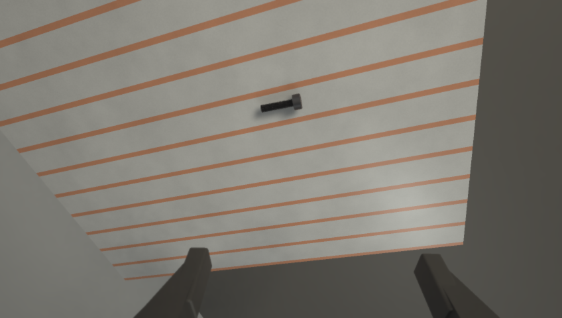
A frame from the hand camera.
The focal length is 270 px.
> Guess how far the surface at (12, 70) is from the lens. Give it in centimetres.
Approximately 20.6 centimeters.
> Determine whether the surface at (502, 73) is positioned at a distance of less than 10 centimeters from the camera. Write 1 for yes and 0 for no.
0
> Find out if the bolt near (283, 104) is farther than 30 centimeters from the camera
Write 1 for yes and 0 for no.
0
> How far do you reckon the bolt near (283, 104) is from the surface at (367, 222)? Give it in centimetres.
roughly 14.1 centimeters
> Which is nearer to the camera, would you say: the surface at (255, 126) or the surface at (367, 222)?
The surface at (255, 126) is the nearer one.
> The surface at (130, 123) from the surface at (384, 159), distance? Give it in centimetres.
21.1 centimeters or so.
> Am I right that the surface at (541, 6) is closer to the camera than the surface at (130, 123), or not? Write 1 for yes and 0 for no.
1
